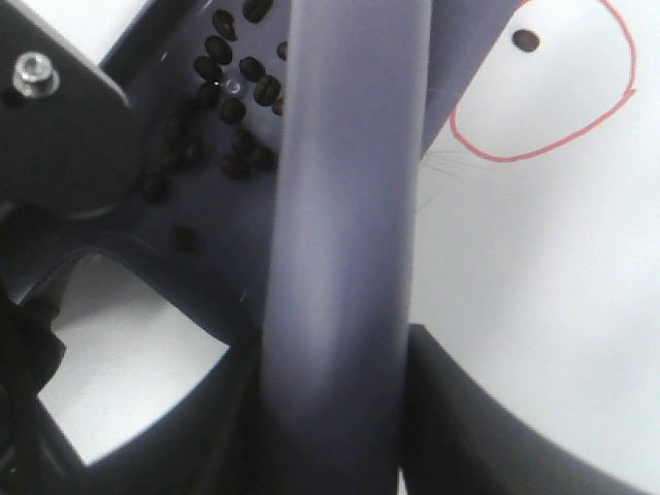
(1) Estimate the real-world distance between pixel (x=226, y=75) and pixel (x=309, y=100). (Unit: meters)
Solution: Around 0.109 m, point to point.
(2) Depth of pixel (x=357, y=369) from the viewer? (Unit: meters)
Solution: The camera is 0.095 m from pixel (x=357, y=369).
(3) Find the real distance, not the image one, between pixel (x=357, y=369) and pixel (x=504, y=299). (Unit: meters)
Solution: The distance is about 0.127 m.
